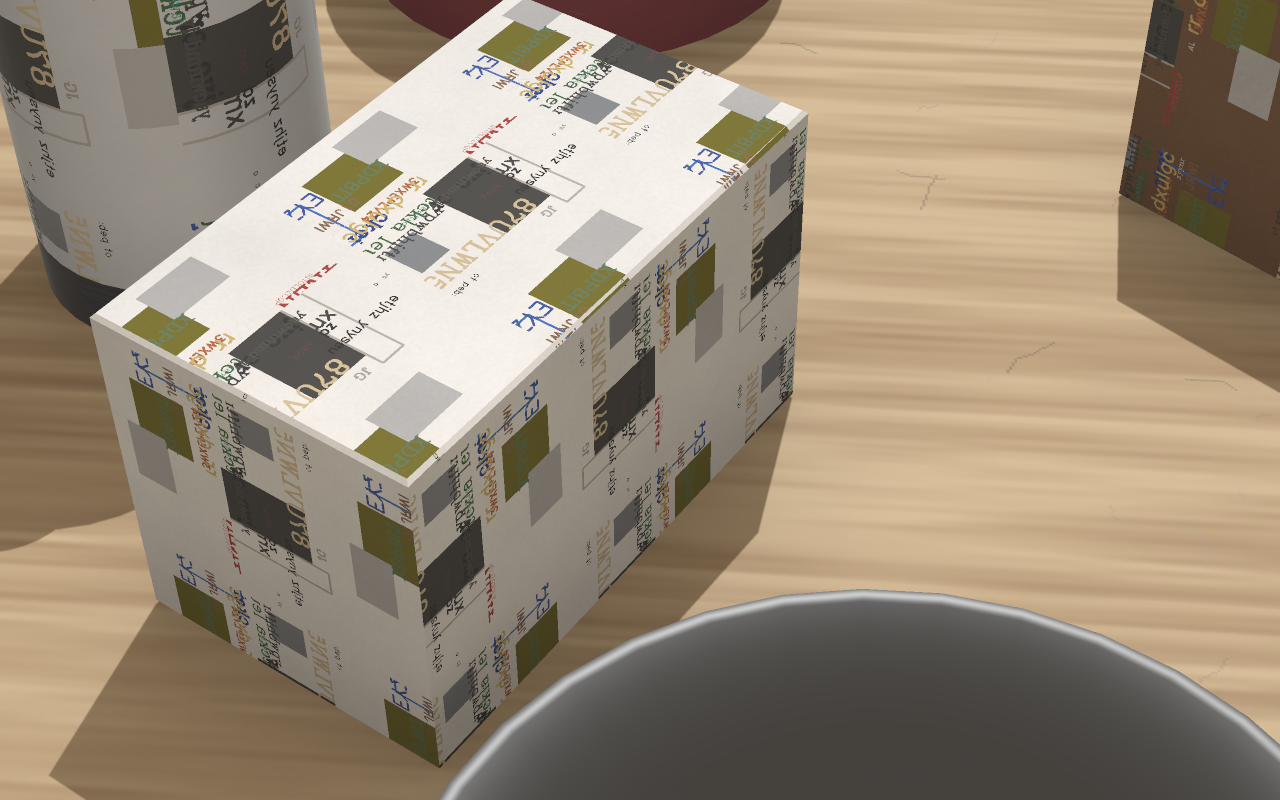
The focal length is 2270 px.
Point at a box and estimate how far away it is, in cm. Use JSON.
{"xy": [460, 364], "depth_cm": 37.0}
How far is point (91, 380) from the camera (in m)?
0.475
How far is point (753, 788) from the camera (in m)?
0.390
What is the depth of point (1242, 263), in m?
0.500
